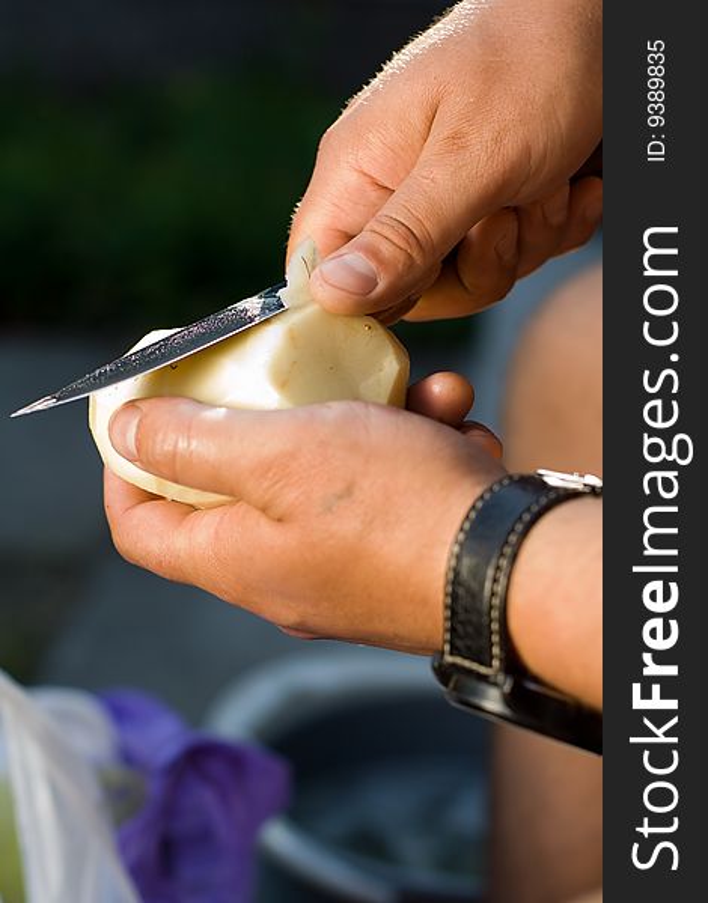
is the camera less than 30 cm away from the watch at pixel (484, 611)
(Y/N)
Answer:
N
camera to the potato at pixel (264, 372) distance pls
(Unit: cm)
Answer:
66.3 cm
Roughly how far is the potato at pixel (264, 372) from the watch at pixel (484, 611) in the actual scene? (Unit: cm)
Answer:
10.1 cm
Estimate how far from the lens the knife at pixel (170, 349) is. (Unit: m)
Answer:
0.660 m
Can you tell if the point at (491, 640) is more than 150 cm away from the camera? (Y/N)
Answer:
N
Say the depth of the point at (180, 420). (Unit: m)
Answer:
0.647 m
